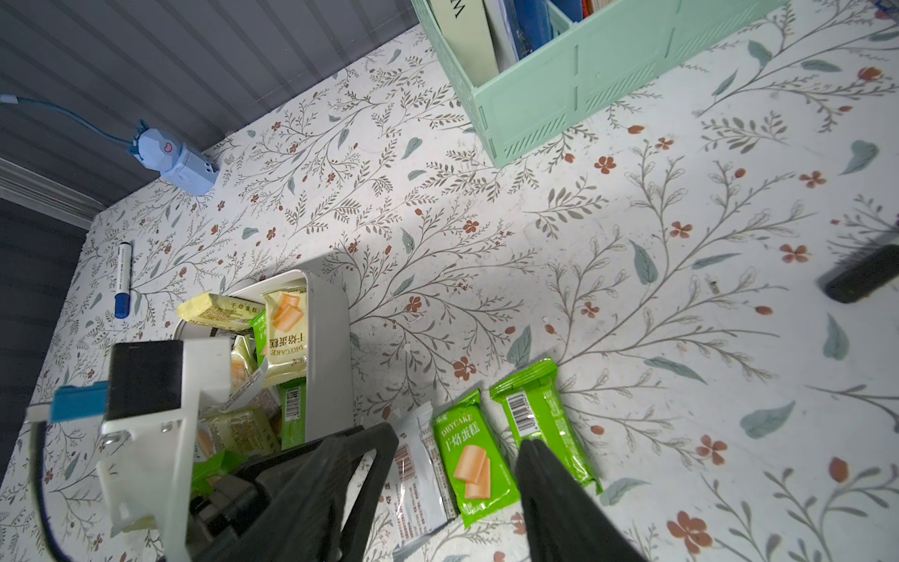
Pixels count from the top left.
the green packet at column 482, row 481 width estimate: 0.043 metres
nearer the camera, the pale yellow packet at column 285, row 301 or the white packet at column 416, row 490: The white packet
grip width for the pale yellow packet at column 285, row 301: 0.036 metres
